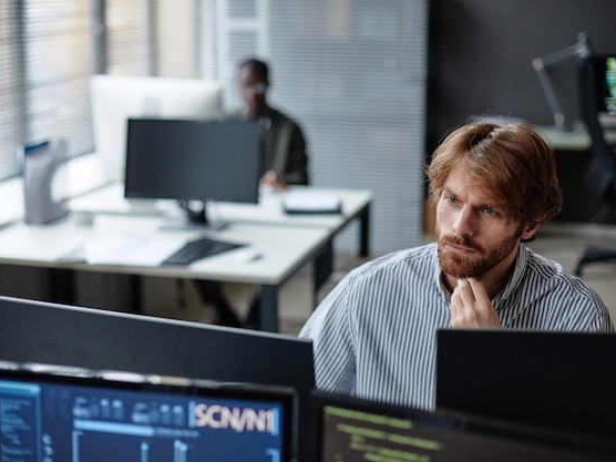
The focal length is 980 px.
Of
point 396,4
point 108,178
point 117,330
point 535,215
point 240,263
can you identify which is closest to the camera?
point 117,330

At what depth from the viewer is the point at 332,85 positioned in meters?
6.07

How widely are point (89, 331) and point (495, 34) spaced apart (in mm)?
5409

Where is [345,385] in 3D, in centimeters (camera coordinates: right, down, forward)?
(7, 31, 197)

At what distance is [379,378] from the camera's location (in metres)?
1.91

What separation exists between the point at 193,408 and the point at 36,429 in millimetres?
210

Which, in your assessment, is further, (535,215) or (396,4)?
(396,4)

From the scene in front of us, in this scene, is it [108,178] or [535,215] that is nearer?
[535,215]

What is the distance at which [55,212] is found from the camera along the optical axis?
3.98 m

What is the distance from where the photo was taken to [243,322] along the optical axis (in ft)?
15.2

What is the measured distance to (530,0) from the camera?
6.31 meters

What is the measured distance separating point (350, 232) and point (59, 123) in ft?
6.82

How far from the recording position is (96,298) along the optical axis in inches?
179

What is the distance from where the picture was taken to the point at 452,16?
6406 mm

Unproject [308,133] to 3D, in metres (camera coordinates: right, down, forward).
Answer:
(0.00, -0.61, 6.16)

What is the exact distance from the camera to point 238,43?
20.1ft

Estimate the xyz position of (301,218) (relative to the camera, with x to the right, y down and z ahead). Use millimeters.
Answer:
(-25, -49, 3980)

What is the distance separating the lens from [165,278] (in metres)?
5.09

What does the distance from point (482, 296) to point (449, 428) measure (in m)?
0.85

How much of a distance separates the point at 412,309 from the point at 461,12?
4.76 meters

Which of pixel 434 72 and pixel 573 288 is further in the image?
pixel 434 72

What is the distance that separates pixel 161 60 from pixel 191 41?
40cm

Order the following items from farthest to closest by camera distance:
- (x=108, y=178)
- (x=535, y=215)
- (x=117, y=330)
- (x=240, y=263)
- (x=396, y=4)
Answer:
(x=396, y=4) → (x=108, y=178) → (x=240, y=263) → (x=535, y=215) → (x=117, y=330)
